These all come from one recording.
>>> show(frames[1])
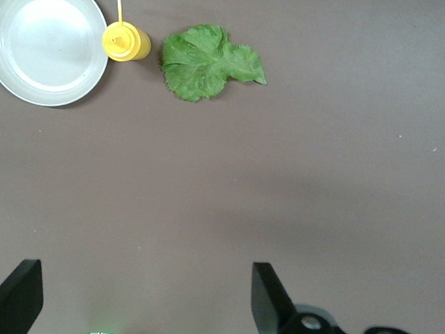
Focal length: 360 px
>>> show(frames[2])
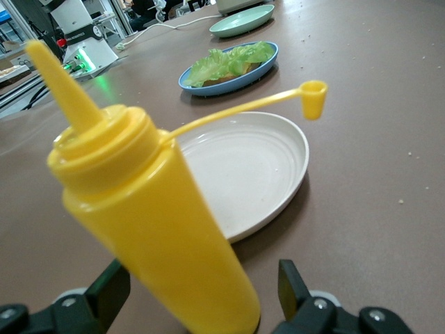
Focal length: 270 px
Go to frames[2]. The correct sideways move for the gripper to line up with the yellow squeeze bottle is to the left.
